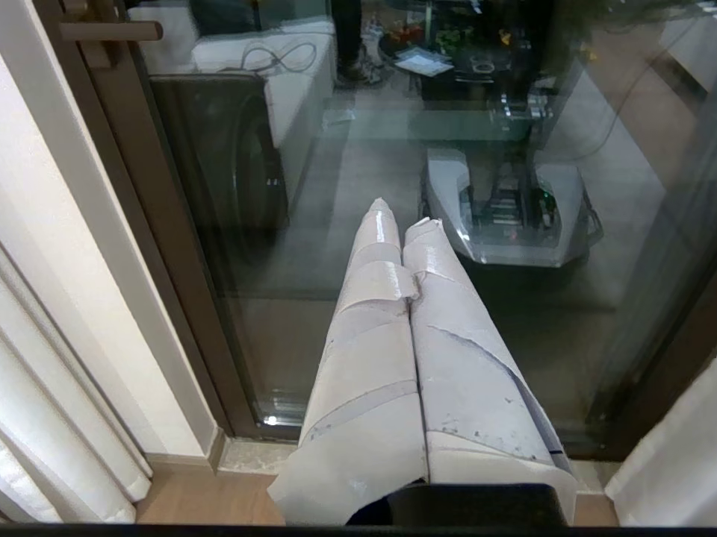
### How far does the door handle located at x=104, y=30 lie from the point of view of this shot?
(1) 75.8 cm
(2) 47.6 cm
2

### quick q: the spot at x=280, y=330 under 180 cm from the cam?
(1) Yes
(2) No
1

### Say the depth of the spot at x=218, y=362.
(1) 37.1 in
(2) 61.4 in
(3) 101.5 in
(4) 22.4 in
1

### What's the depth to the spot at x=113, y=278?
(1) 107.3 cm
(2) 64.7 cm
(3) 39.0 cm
2

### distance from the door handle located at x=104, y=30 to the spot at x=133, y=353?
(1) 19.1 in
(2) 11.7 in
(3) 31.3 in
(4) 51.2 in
1

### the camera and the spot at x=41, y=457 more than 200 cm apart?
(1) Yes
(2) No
2

